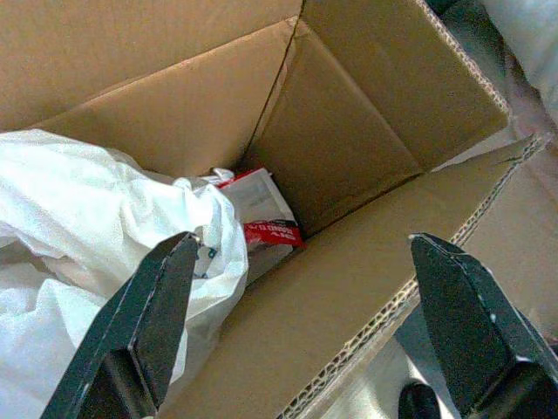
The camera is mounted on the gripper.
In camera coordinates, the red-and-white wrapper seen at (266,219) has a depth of 45.8 centimeters.
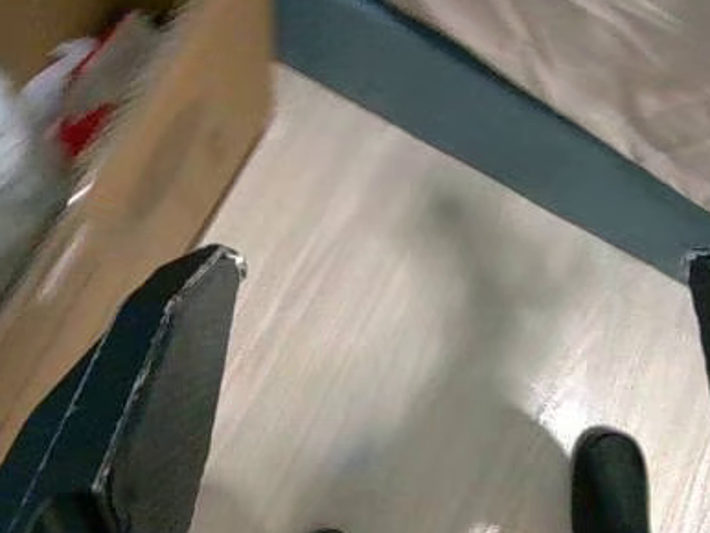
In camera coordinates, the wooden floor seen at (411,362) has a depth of 72.8 centimeters.
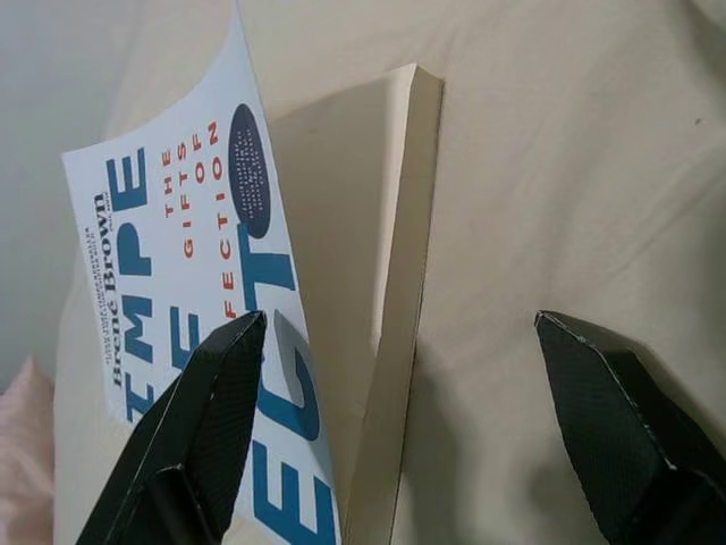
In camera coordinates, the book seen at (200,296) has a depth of 16.3 centimeters.
